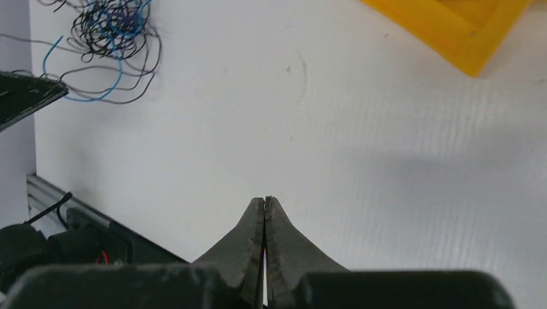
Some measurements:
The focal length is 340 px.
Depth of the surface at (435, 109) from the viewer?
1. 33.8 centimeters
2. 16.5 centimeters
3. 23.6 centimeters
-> 3
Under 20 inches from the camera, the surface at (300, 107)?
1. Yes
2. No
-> 1
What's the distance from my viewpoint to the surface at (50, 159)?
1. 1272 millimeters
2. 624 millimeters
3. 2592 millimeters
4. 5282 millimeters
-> 2
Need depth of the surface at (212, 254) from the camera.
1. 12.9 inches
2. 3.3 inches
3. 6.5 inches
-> 2
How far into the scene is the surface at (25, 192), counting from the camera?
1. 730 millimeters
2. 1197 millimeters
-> 1
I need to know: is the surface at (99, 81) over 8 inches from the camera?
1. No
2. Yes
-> 2
